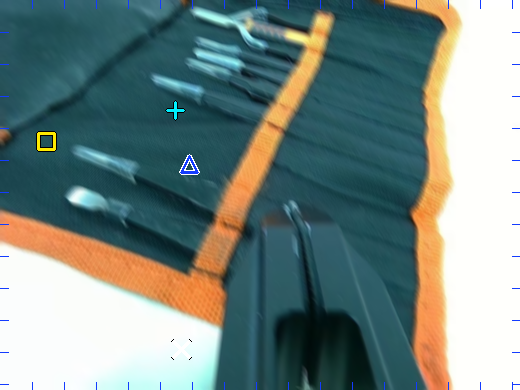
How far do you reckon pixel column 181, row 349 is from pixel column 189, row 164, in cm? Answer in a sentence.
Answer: I'd say 6.4 centimeters.
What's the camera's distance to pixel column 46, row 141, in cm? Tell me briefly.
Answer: Roughly 11.0 centimeters.
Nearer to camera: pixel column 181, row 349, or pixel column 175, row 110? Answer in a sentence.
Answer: It's pixel column 181, row 349.
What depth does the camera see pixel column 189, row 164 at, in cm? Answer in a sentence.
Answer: Its depth is about 12.0 centimeters.
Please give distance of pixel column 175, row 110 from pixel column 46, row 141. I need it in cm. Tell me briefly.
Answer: 4.7 centimeters or so.
